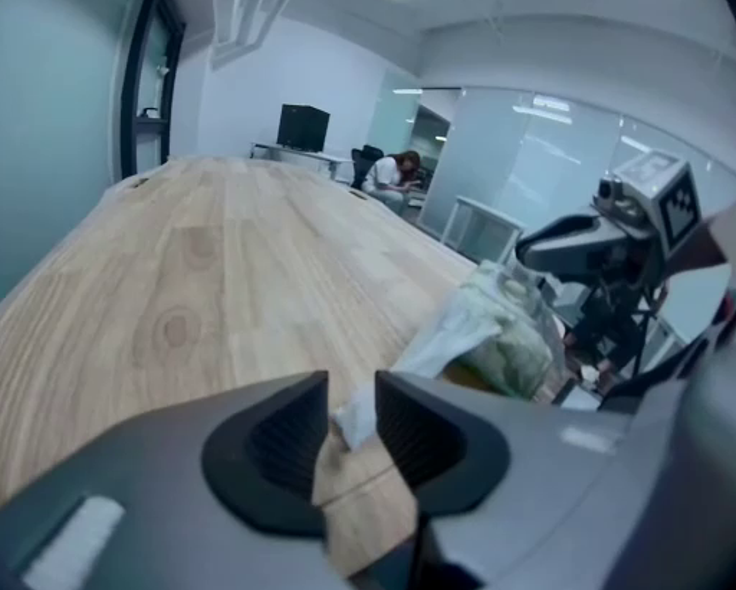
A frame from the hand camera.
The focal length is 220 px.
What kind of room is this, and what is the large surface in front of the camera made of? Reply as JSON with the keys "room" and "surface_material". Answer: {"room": "office or lab with glass partitions", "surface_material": "wood"}
Estimate the camera's range to the spot located at <512, 338>. (Unit: m) Answer: Roughly 0.16 m
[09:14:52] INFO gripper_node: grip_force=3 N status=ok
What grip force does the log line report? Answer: The log line reports a grip force of 3 N.
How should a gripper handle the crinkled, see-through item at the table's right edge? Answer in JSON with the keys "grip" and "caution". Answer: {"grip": "pinch a loose fold gently but firmly", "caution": "move slowly so the thin material does not tear or spill what is inside"}
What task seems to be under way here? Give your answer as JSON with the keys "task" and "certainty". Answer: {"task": "handling a plastic bag with two grippers", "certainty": "moderate"}
